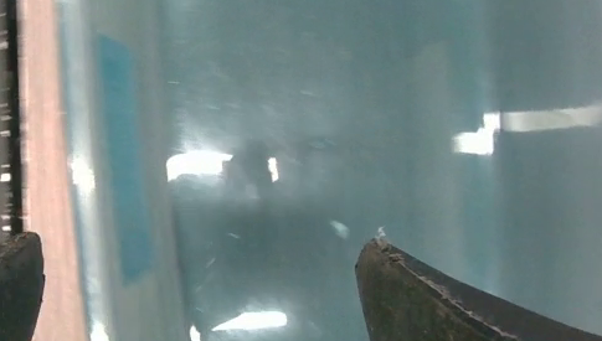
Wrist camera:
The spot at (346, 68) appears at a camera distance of 0.33m.
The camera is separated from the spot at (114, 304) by 0.24m.
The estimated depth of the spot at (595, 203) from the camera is 0.34m.
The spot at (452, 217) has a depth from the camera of 0.33m.
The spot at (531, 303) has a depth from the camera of 0.34m.
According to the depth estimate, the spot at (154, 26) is 0.32m from the camera.
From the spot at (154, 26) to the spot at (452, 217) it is 0.21m.
